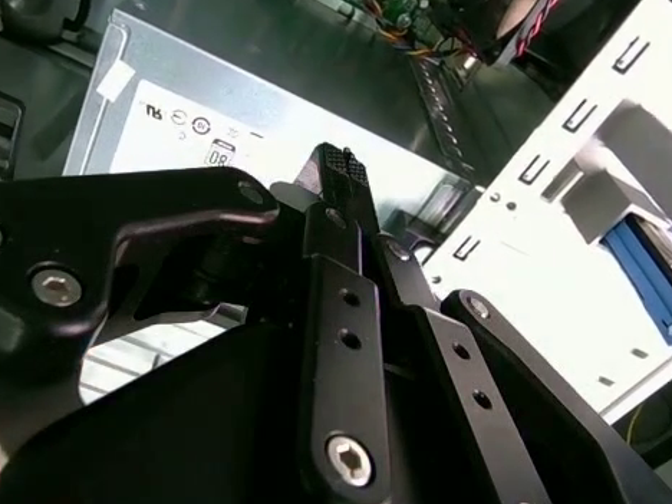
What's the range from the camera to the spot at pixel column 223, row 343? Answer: Approx. 8.5 centimetres
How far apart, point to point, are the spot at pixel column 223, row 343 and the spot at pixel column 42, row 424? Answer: Approx. 2.7 centimetres
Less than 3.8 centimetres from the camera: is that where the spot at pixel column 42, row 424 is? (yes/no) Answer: No
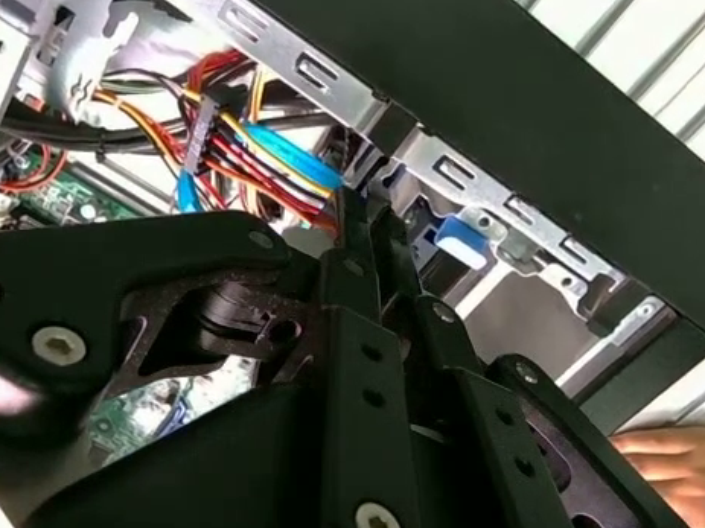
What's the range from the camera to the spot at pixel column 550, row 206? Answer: Approx. 17.1 centimetres
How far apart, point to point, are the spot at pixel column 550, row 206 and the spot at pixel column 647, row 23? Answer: Approx. 20.5 centimetres
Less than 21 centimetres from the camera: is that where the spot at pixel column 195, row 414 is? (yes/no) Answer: No
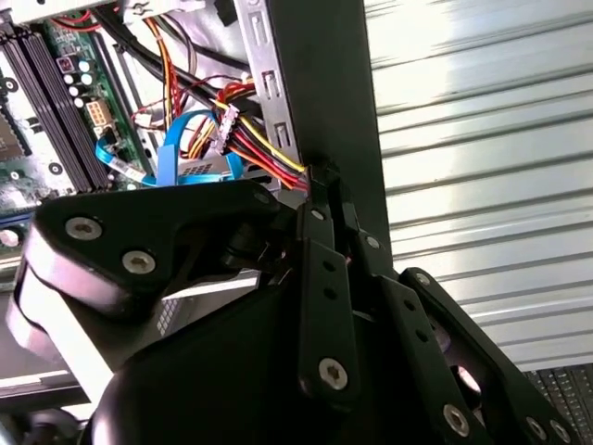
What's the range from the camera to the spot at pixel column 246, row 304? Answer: Approx. 8.0 centimetres
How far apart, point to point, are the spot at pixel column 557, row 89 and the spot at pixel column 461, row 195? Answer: Approx. 11.9 centimetres
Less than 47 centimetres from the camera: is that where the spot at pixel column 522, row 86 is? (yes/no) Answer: Yes
